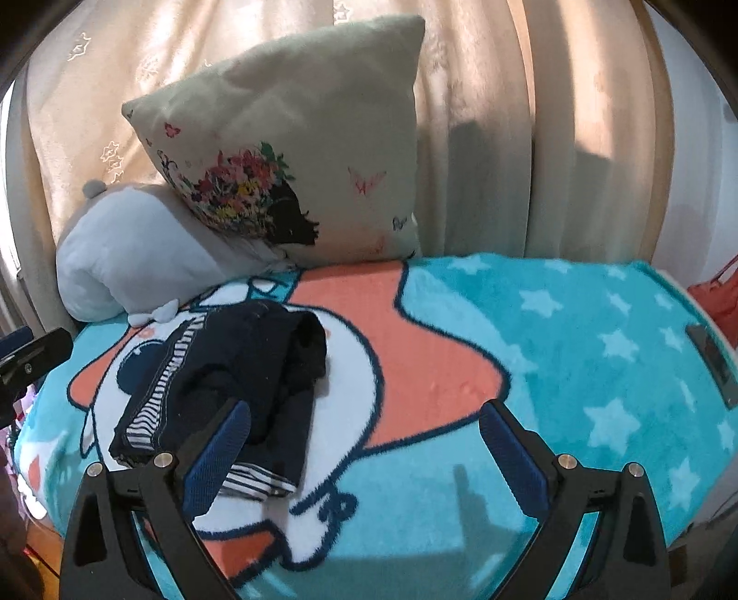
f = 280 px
How far away from the viewer does the spot at column 169, row 293 sit, in mm? Roughly is fine. Don't use digits. Three hundred fifteen millimetres
Hey, which is nearer the camera, the spot at column 529, row 359 or the spot at column 242, row 217? The spot at column 529, row 359
Is the spot at column 313, row 298 or is the spot at column 491, row 478 the farther one from the camera? The spot at column 313, row 298
